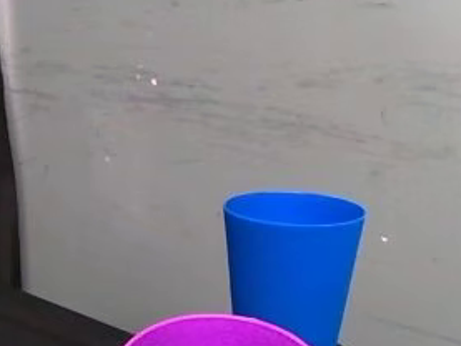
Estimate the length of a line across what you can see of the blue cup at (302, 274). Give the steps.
Real span: about 5.4 cm
Endpoints: (227, 258), (349, 284)
Span in pixels = sqrt((349 - 227)^2 + (284 - 258)^2) = 125 px
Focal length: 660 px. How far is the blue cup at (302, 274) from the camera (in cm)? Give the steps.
Distance = focal length * real span / span in pixels = 660 * 5.4 / 125 = 28.5 cm
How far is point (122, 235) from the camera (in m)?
0.96
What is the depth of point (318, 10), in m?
0.69
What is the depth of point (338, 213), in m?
0.31
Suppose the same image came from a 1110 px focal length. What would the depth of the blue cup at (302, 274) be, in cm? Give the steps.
Distance = focal length * real span / span in pixels = 1110 * 5.4 / 125 = 48.0 cm
